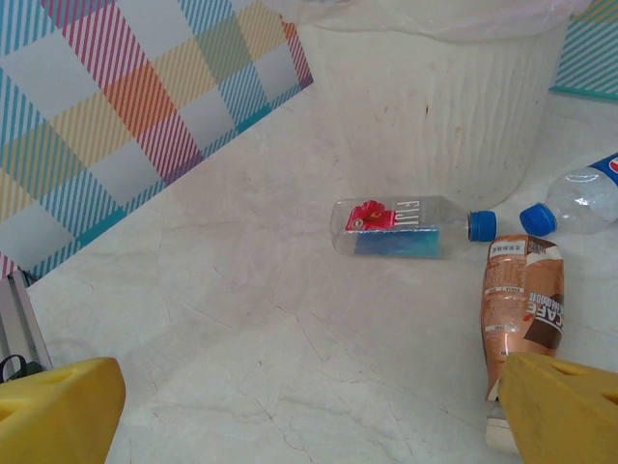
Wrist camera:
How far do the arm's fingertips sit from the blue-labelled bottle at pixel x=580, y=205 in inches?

The straight-line distance between the gripper tips and the blue-labelled bottle at pixel x=580, y=205 is 14.5 in.

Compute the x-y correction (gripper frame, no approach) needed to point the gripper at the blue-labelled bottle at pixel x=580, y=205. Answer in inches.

To line the gripper up with the blue-labelled bottle at pixel x=580, y=205 in its own frame, it should move 10.0 in to the right and 2.3 in down.

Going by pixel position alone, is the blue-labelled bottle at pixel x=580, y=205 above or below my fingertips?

The blue-labelled bottle at pixel x=580, y=205 appears above the fingertips in the image.

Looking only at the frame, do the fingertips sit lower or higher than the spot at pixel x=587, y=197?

In the frame, the fingertips appear lower than the spot at pixel x=587, y=197.

